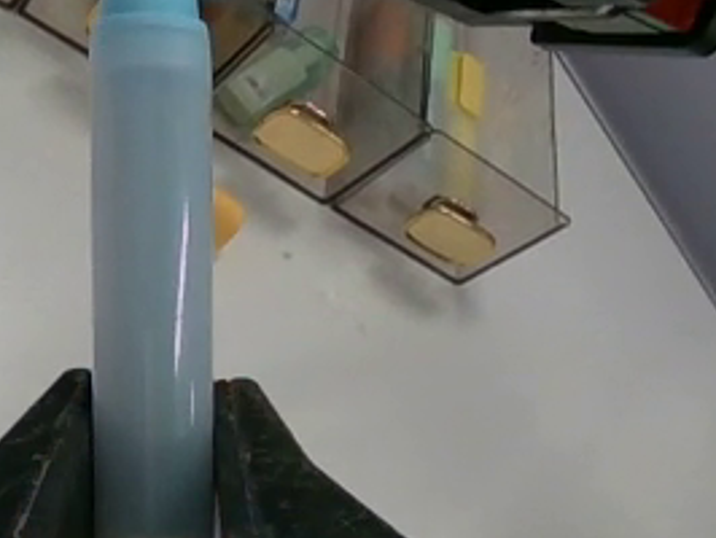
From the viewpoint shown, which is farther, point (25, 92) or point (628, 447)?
point (628, 447)

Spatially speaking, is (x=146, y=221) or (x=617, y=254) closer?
(x=146, y=221)

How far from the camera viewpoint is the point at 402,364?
0.454 m

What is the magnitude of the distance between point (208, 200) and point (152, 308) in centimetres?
1.5

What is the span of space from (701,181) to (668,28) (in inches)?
23.35

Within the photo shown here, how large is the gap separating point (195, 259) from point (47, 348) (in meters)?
0.234

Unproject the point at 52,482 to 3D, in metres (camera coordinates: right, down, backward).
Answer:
(-0.030, 0.021, -0.099)

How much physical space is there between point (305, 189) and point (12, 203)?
141 mm

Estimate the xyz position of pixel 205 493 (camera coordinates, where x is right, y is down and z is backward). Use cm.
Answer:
(-1.4, 2.1, -9.6)

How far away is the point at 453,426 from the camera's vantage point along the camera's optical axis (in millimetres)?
458

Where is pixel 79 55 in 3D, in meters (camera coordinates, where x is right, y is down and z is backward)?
(-0.110, -0.085, -0.407)

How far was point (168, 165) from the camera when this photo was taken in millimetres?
119

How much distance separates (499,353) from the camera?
1.649ft

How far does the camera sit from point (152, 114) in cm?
11.9

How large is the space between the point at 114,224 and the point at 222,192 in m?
0.278

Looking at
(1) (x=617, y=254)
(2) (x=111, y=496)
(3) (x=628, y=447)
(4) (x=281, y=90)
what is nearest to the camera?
(2) (x=111, y=496)

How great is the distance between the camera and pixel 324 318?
1.425 feet

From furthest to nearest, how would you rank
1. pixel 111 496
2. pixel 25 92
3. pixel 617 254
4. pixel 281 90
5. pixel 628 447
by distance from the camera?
pixel 617 254 > pixel 628 447 > pixel 281 90 > pixel 25 92 > pixel 111 496

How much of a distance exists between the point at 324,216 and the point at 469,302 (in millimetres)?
88

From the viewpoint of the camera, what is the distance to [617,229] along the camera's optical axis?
0.630 m

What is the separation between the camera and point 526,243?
47.1 centimetres

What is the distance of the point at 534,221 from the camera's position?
460 millimetres

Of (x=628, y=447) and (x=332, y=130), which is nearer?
(x=332, y=130)
